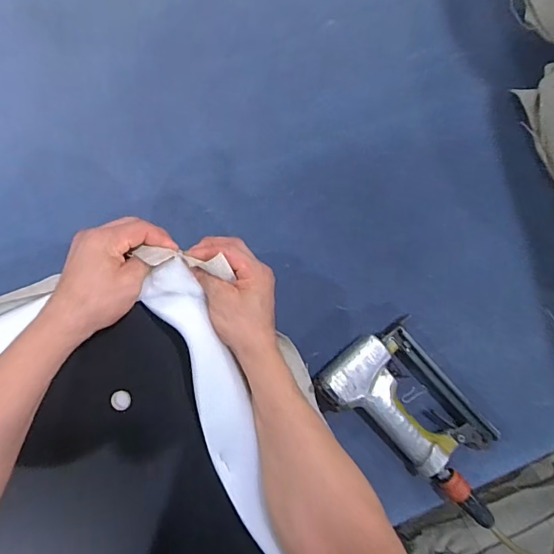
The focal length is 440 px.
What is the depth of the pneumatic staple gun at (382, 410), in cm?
52.9
